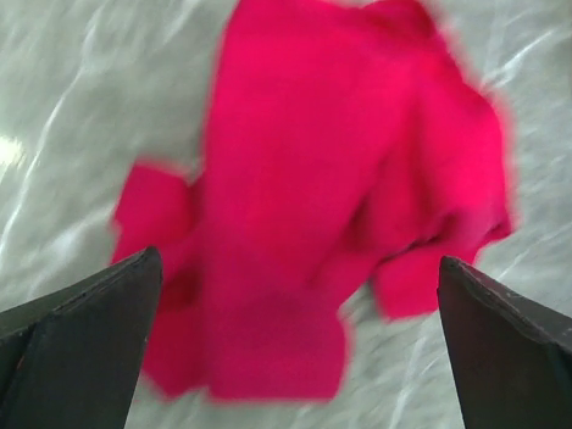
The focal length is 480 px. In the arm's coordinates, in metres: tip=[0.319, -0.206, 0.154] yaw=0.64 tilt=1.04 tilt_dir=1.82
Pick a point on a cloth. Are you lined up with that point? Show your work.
Cloth: at (356, 162)
Where the gripper would land, going straight down: (207, 251)
Error right in the picture: about 0.071 m
Error up in the picture: about 0.045 m
Picture right, in the arm's axes = (cos(yaw), sin(yaw)) = (cos(0.64), sin(0.64)) = (0.802, 0.597)
Picture up, in the arm's axes = (-sin(yaw), cos(yaw)) = (-0.597, 0.802)
Move = error right * picture right + error up * picture up = 0.071 * (0.802, 0.597) + 0.045 * (-0.597, 0.802) = (0.030, 0.078) m
New position = tip + move = (0.319, -0.206) + (0.030, 0.078) = (0.349, -0.128) m
Length of the move = sqrt(0.030^2 + 0.078^2) = 0.084 m
Lined up (within 0.02 m)? 0.084 >= 0.02, so no
